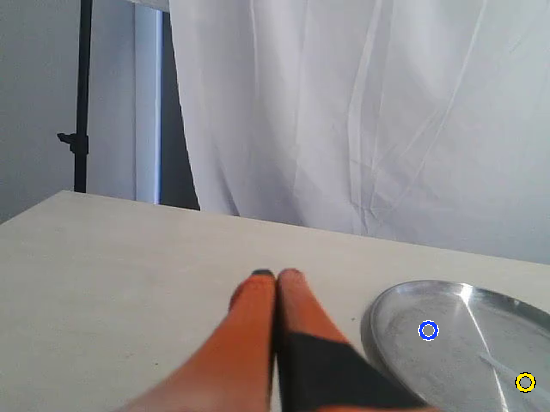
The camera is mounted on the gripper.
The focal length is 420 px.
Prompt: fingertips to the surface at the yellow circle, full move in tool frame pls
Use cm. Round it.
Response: 23 cm to the right, 24 cm down, 20 cm forward

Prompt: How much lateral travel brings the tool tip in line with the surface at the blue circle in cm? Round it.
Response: 16 cm to the right

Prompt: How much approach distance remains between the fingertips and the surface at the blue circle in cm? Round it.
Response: 26 cm

